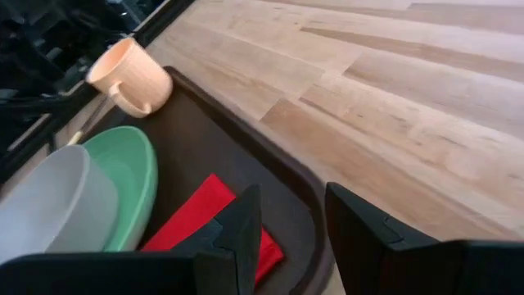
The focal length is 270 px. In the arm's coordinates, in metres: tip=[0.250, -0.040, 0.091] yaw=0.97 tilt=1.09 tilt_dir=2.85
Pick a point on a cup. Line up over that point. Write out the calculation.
Cup: at (126, 74)
Where the gripper would land: (358, 253)
Offset right in the image ≈ -0.237 m
Offset up in the image ≈ 0.242 m
Image right, in the arm's axes = (cos(yaw), sin(yaw)) = (cos(0.97), sin(0.97)) = (0.565, 0.825)
Image up, in the arm's axes = (-sin(yaw), cos(yaw)) = (-0.825, 0.565)
Move = offset right × image right + offset up × image up = -0.237 × (0.565, 0.825) + 0.242 × (-0.825, 0.565) = (-0.334, -0.059) m
Goal = tip + move = (0.250, -0.040) + (-0.334, -0.059) = (-0.084, -0.099) m
Length of the move = √((-0.334)² + (-0.059)²) = 0.339 m
Lined up before the move (within 0.02 m)? 0.339 ≥ 0.02, so no
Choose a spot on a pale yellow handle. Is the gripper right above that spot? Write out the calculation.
Pale yellow handle: at (141, 111)
Where the gripper would land: (358, 253)
Offset right in the image ≈ -0.254 m
Offset up in the image ≈ 0.220 m
Image right, in the arm's axes = (cos(yaw), sin(yaw)) = (cos(0.97), sin(0.97)) = (0.565, 0.825)
Image up, in the arm's axes = (-sin(yaw), cos(yaw)) = (-0.825, 0.565)
Move = offset right × image right + offset up × image up = -0.254 × (0.565, 0.825) + 0.220 × (-0.825, 0.565) = (-0.325, -0.085) m
Goal = tip + move = (0.250, -0.040) + (-0.325, -0.085) = (-0.075, -0.125) m
Length of the move = √((-0.325)² + (-0.085)²) = 0.336 m
Lined up (within 0.02 m)? 0.336 ≥ 0.02, so no
